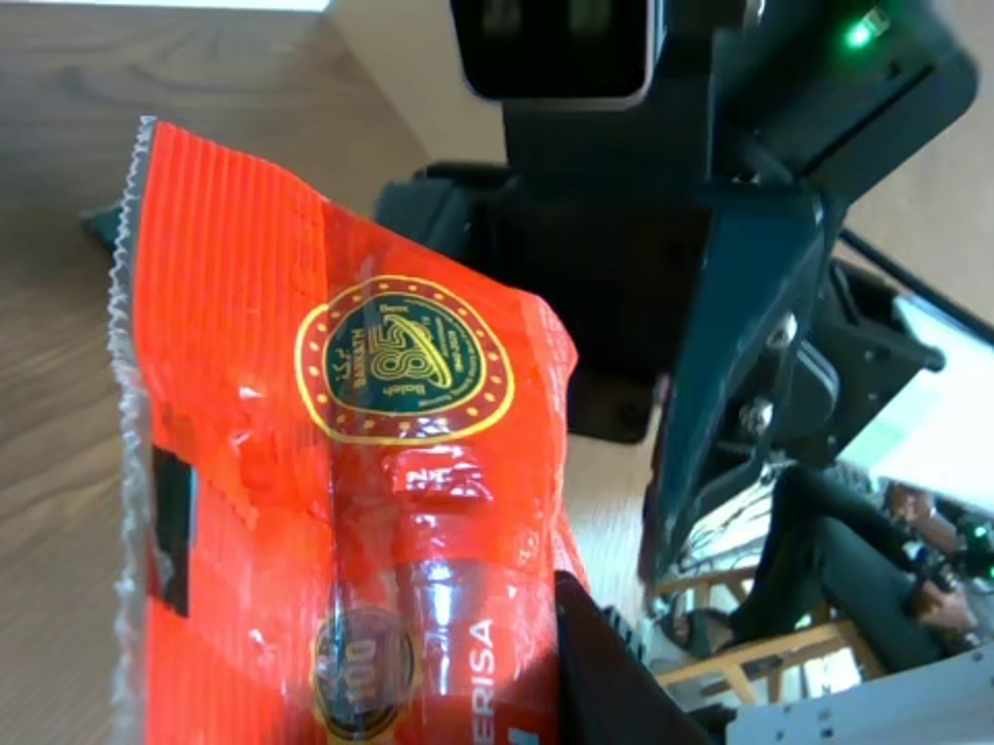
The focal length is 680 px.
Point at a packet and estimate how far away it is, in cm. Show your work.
Location: (340, 373)
Edge pixels: (123, 431), (564, 431)
Size in the image = 564 - 123 = 441 px
True size ≈ 5.0 cm
Distance from the camera = focal length × true size / size in the image = 680 × 5.0 / 441 = 7.7 cm
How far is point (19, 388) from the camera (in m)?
0.387
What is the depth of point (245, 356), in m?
0.075
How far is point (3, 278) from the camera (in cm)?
41.1
